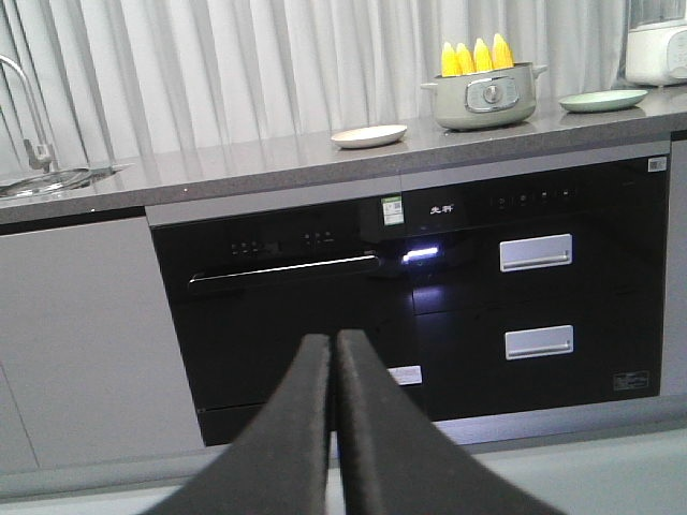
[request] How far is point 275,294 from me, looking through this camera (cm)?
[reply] 126.9 centimeters.
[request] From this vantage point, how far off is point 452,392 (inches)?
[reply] 53.6 inches.
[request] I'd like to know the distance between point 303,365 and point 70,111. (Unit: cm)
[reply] 194.7 centimeters.
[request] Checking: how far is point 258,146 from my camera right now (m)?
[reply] 1.627 meters.
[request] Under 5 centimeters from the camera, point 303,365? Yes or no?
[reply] No.
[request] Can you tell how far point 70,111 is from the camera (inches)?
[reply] 70.4 inches.
